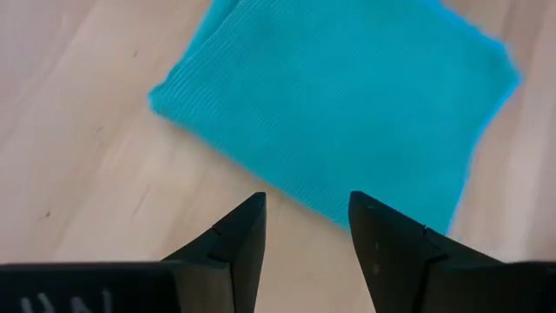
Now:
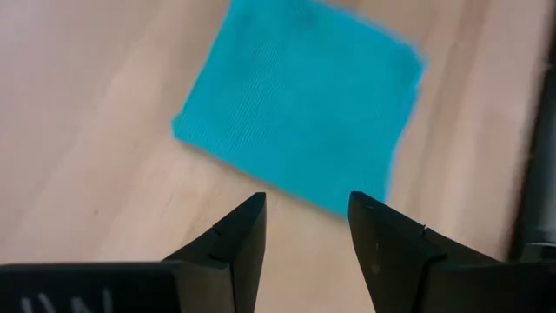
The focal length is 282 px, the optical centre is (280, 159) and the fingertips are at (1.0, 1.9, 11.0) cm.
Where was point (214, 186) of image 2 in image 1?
[201, 178]
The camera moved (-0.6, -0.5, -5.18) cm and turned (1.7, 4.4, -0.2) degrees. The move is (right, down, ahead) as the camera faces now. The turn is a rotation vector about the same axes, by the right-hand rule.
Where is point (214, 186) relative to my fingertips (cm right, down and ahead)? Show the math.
Same point in image 1: (201, 178)
Lens distortion: small
Without the rotation = (201, 178) rotated by (-1.7, -4.4, 0.2) degrees = (177, 187)
Disparity in x = 177 - 214 = -37 px
Pixels from centre = 177 - 280 = -103 px
Depth = (focal length × move right - pixels from centre × move ahead) / disparity = (282 × (-0.6) - (-103) × (-5.18)) / (-37) = (-169.2 - 533.54) / (-37) = -702.74 / (-37) = 19.0 cm
Right of the camera = (x - centre x) × depth / focal length = (214 - 280) × 19.0 / 282 = -4.4 cm
Down from the camera = (y - centre y) × depth / focal length = (186 - 159) × 19.0 / 282 = 1.8 cm
From the fingertips = (right, down, depth) - fingertips = (-4.4, 1.8, 19.0) - (1.0, 1.9, 11.0) = (-5.4, -0.1, 8.0) cm
Between the fingers? no
